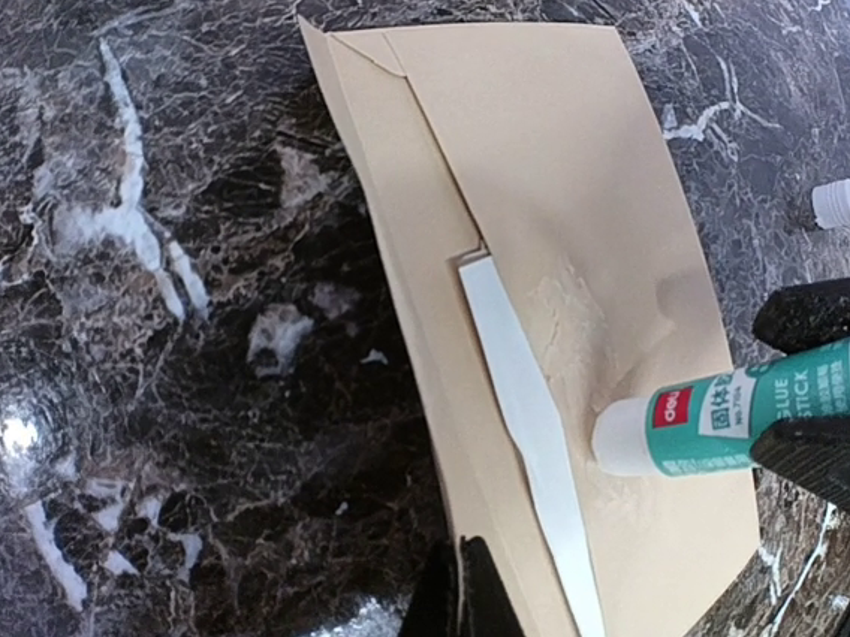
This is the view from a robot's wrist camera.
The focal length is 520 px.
How far to go forward till I'm level with the tan envelope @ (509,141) (mm)?
76 millimetres
How big is the sideways gap from the hand to the small white cap @ (838,208), and which way (mm)?
200 millimetres to the right
move needed by the fingertips to reach the white strip @ (531,417), gripper frame
(in mm)
18 millimetres to the right, then 6 millimetres up, then 39 millimetres forward
how far ahead of the gripper tips is the glue stick along its axis
(in mm)
18 millimetres
Tell me the sideways offset of the tan envelope relative to the end effector. (in mm)
14 millimetres to the right
sideways move needed to align with the glue stick (mm)?
52 millimetres to the right
How much more must the gripper move forward for its fingers to be level with the small white cap @ (838,208) (mm)?
149 millimetres
